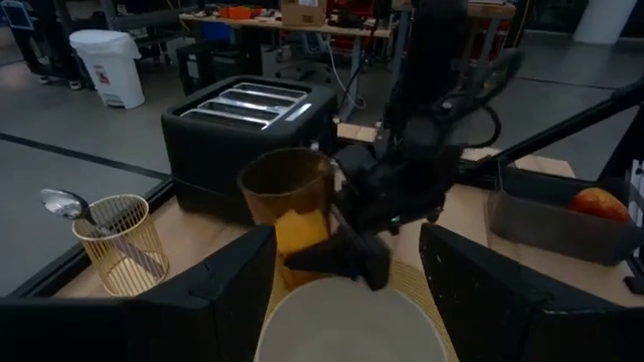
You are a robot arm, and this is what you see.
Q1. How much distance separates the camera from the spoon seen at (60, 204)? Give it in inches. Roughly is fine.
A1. 14 in

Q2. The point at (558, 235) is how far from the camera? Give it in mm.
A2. 475 mm

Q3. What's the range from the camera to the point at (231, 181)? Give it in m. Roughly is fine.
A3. 0.46 m

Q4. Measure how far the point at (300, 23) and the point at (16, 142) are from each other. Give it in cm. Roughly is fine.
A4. 221 cm

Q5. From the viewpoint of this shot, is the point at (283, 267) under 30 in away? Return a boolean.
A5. True

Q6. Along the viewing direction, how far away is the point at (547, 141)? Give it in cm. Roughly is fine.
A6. 54 cm

